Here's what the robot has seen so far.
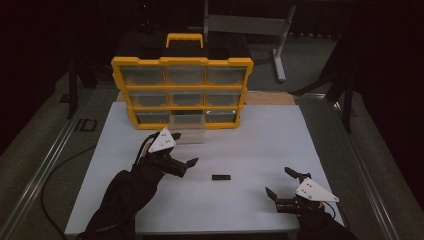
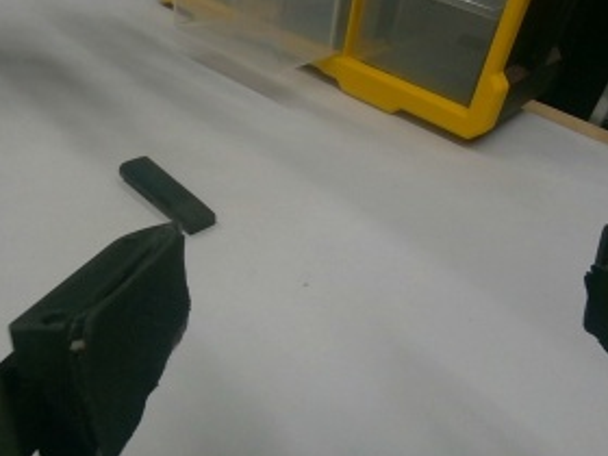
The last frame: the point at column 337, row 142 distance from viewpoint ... 12.8 inches.
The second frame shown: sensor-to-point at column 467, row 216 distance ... 10.7 inches.
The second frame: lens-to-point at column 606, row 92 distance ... 65.4 inches.
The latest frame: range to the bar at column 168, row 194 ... 9.5 inches.
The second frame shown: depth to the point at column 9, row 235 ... 8.6 inches.
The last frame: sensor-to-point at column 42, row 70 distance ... 13.9 inches.
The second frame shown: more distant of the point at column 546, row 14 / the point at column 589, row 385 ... The point at column 546, row 14.
